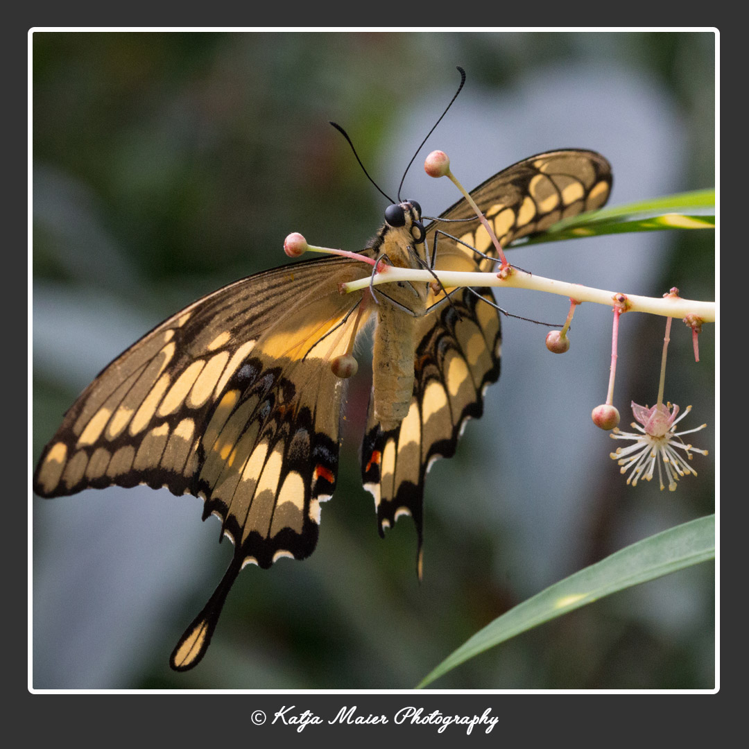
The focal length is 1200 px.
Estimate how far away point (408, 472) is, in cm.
24.3
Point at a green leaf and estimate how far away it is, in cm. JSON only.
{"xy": [593, 585], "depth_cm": 19.3}
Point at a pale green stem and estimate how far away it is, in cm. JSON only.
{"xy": [548, 287], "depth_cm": 18.0}
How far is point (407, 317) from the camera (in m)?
0.211
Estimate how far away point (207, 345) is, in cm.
20.7
